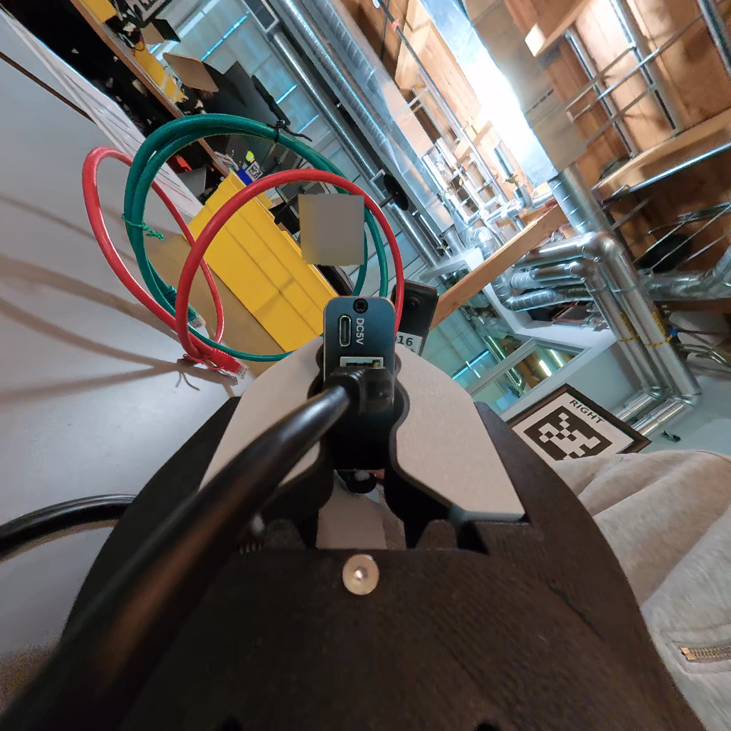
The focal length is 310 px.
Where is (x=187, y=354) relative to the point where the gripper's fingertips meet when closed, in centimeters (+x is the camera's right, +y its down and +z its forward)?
(-12.4, 0.2, 7.2)

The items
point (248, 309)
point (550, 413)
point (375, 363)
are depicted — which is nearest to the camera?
point (375, 363)

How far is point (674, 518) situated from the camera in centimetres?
29.1

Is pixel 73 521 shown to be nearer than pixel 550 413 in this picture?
Yes

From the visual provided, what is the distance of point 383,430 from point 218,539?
0.059 meters

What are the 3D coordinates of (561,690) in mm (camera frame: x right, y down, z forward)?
(25, 41, 39)

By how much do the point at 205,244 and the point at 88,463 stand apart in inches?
4.21

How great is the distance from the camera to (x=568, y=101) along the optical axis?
7.259 feet

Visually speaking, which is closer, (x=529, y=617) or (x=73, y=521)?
(x=529, y=617)

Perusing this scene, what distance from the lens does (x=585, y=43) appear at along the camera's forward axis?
235.0cm

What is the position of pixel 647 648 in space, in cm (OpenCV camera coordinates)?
(4.2, 4.2, 4.5)

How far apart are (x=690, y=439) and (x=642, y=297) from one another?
4.020 ft

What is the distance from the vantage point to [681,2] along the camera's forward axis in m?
1.824

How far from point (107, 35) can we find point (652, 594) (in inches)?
101.34

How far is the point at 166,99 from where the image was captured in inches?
75.86

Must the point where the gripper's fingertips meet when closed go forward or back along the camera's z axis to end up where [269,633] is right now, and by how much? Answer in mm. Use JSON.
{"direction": "back", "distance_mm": 101}

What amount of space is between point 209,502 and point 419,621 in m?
0.038

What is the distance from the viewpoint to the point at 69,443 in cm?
11.6

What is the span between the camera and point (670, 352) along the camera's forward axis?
238.7 cm

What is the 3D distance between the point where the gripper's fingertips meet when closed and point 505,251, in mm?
3229

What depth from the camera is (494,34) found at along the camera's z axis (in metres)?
2.072

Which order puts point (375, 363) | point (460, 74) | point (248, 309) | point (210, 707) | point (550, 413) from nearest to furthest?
point (210, 707) < point (375, 363) < point (248, 309) < point (550, 413) < point (460, 74)

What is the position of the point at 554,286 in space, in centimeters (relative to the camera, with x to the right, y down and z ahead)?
(202.6, -84.7, 328.7)

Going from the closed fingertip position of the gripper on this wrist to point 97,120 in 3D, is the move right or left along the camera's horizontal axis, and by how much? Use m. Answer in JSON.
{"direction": "left", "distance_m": 0.364}

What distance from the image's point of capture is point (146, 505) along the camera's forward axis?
0.211ft

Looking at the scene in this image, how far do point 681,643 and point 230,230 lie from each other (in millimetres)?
571

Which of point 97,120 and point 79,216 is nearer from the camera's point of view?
point 79,216
